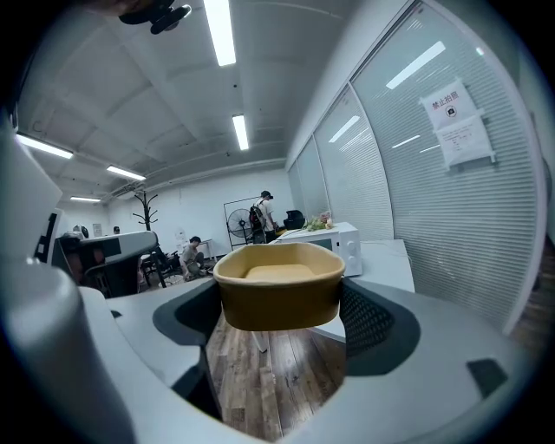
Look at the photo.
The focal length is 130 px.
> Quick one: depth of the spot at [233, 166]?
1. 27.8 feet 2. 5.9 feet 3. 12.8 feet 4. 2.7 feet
3
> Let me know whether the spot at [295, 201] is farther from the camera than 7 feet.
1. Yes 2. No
1
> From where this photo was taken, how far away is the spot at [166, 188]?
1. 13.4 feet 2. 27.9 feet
1
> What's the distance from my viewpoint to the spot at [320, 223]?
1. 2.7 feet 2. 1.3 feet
1
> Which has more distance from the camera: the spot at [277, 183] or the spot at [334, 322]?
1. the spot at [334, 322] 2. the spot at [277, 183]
2
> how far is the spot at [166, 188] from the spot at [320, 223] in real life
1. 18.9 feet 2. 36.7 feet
1
